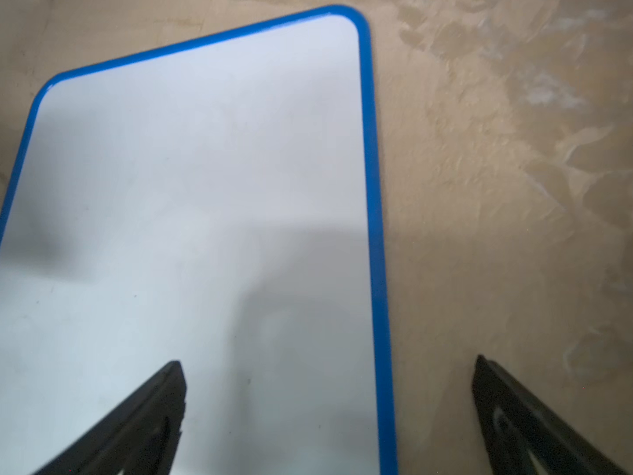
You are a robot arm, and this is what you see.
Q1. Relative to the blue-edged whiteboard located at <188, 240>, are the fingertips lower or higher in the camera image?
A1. Lower

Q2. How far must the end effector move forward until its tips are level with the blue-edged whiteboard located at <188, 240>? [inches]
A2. ~2.3 in

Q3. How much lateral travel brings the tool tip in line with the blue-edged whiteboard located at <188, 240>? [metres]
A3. Left 0.070 m

